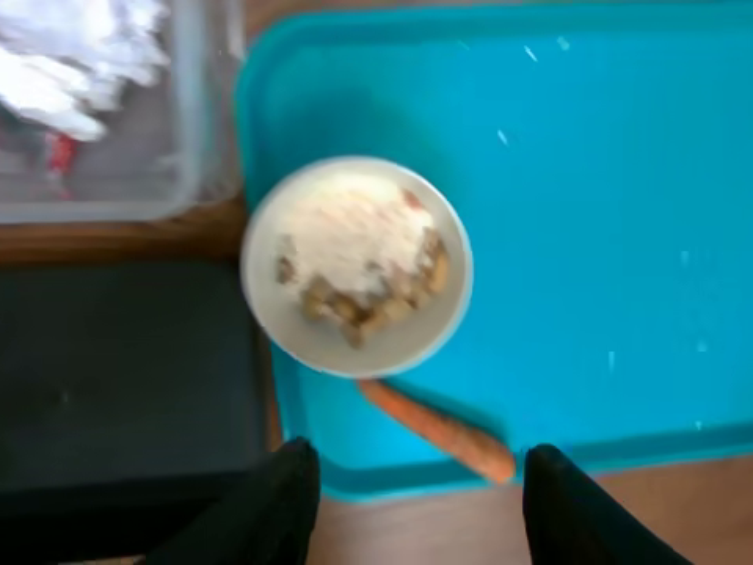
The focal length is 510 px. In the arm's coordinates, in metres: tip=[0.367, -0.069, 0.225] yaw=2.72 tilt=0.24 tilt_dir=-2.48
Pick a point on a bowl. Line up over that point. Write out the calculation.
Bowl: pixel (356, 267)
Going straight down, the gripper lands at: (381, 255)
Offset right in the picture: about -0.013 m
Offset up in the picture: about -0.007 m
Picture right, in the arm's axes = (cos(yaw), sin(yaw)) = (cos(2.72), sin(2.72)) = (-0.912, 0.409)
Picture up, in the arm's axes = (-sin(yaw), cos(yaw)) = (-0.409, -0.912)
Move = offset right * picture right + offset up * picture up = -0.013 * (-0.912, 0.409) + (-0.007) * (-0.409, -0.912) = (0.015, 0.001) m
Target = tip + move = (0.367, -0.069) + (0.015, 0.001) = (0.382, -0.068) m
Length of the move = sqrt(0.015^2 + 0.001^2) = 0.015 m
Lined up to begin with (within 0.02 m)? 0.015 < 0.02, so yes
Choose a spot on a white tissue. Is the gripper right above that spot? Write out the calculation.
White tissue: pixel (80, 58)
Going straight down, the gripper lands at: (381, 255)
Offset right in the picture: about -0.142 m
Offset up in the picture: about 0.099 m
Picture right, in the arm's axes = (cos(yaw), sin(yaw)) = (cos(2.72), sin(2.72)) = (-0.912, 0.409)
Picture up, in the arm's axes = (-sin(yaw), cos(yaw)) = (-0.409, -0.912)
Move = offset right * picture right + offset up * picture up = -0.142 * (-0.912, 0.409) + 0.099 * (-0.409, -0.912) = (0.089, -0.148) m
Target = tip + move = (0.367, -0.069) + (0.089, -0.148) = (0.456, -0.217) m
Length of the move = sqrt(0.089^2 + (-0.148)^2) = 0.173 m
Lined up (within 0.02 m)? 0.173 >= 0.02, so no
